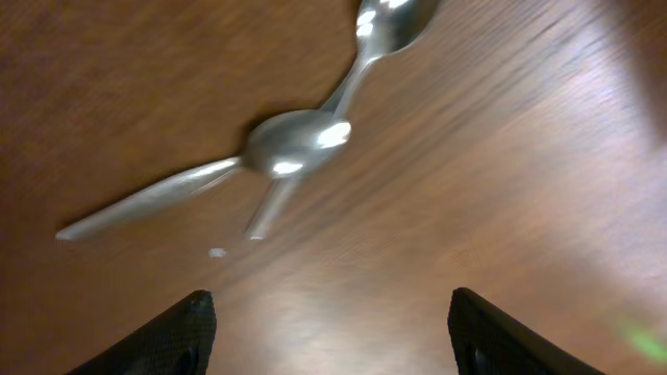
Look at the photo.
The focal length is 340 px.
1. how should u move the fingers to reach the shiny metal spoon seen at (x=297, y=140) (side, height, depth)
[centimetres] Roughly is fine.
left by 2 / up by 2 / forward by 8
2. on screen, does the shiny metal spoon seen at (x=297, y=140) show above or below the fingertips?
above
